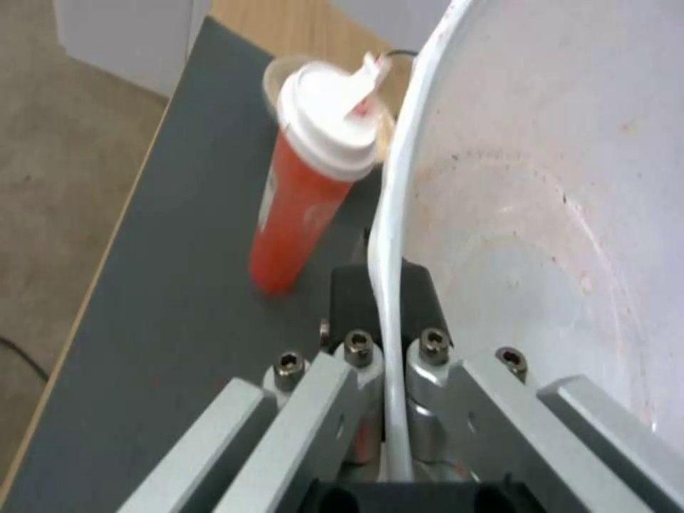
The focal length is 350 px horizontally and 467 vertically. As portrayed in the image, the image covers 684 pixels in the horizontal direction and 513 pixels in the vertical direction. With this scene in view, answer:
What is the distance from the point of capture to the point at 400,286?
0.120 m

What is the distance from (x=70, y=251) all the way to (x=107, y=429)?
964 mm

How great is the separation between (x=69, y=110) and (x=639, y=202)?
1.564 metres

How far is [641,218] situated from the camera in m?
0.174

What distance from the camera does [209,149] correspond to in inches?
18.15

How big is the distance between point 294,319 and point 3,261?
1021 mm

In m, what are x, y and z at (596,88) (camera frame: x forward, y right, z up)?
(0.159, 0.118, 0.058)

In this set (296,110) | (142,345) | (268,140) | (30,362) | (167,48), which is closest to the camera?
(296,110)

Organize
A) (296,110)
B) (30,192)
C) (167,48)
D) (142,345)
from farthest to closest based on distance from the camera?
(167,48)
(30,192)
(142,345)
(296,110)

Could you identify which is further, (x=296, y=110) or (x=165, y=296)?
(x=165, y=296)

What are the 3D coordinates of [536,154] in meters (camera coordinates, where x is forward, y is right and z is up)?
(0.173, 0.098, 0.038)

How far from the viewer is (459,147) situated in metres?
0.161

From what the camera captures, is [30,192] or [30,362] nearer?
[30,362]

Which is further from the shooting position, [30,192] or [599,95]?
[30,192]

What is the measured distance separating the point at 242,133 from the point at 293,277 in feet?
0.659

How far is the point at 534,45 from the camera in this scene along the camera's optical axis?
0.491ft

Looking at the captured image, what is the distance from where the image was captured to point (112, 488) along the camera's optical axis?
0.270 metres

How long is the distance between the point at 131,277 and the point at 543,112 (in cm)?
36.5

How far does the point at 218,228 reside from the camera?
0.415 m

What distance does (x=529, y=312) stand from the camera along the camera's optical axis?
0.177 m

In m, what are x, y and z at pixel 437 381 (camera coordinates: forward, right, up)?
(0.089, 0.024, -0.025)

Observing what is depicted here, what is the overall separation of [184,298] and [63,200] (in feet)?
3.329

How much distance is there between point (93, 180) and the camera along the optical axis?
1.138 m
